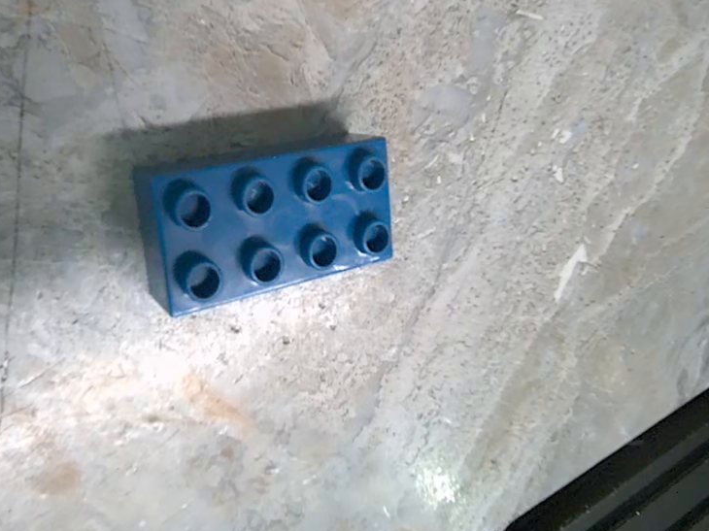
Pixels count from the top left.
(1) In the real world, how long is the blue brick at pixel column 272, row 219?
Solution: 6.4 centimetres
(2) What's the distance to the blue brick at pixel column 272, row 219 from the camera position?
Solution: 15.9 centimetres
